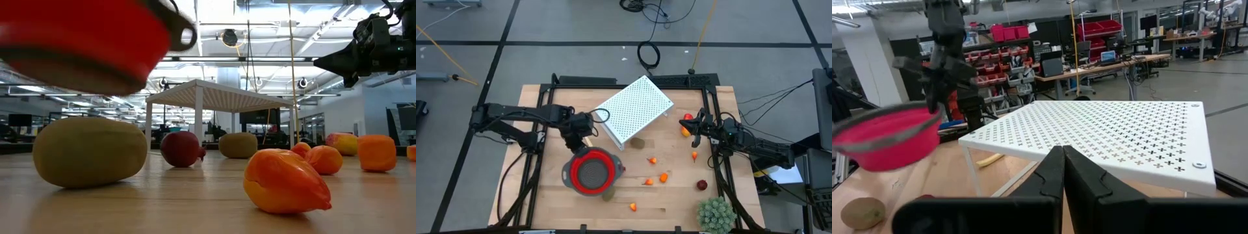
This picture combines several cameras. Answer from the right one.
Prompt: is the white perforated metal stand seen at (1105, 140) left of the jaws
(yes/no)
Response: no

Prompt: distance from camera to the white perforated metal stand seen at (1105, 140), in millimetres?
Response: I'd estimate 250 millimetres.

